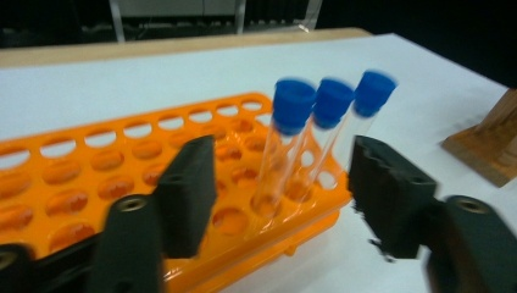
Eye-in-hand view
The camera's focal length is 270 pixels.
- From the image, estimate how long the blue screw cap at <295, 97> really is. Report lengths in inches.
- 0.8in
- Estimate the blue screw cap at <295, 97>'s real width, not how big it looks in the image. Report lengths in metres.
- 0.015m
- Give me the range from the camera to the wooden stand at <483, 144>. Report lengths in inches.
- 11.5in
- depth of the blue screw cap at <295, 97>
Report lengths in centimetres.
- 9.8cm
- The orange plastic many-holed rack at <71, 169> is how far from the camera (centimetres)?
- 14.9cm
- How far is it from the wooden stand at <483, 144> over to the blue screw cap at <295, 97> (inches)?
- 12.0in
